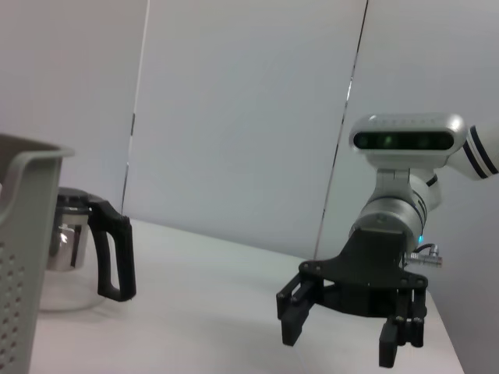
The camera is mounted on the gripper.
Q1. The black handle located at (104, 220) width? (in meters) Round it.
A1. About 0.04 meters, judging by the image.

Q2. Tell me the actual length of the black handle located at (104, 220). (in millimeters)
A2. Somewhere around 110 millimeters.

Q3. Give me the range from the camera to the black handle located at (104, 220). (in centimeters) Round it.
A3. Maybe 50 centimeters.

